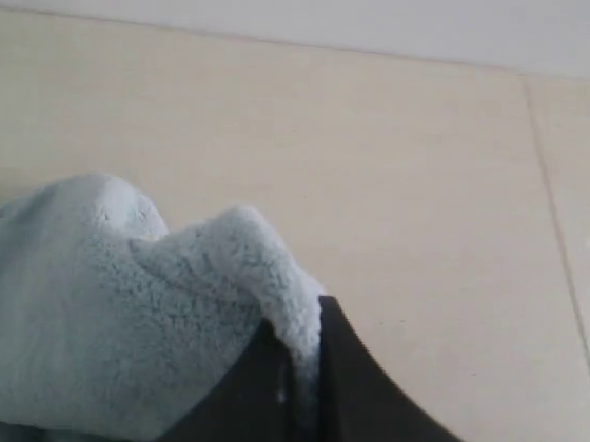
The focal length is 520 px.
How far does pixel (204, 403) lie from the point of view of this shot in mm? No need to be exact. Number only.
76
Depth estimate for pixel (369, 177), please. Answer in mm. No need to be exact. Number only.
506
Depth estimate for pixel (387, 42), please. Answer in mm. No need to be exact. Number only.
550
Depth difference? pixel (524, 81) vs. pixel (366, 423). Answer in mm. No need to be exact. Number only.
536
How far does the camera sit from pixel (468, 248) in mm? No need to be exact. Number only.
507
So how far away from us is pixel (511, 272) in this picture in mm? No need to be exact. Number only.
510
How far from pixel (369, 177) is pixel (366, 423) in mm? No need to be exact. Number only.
445
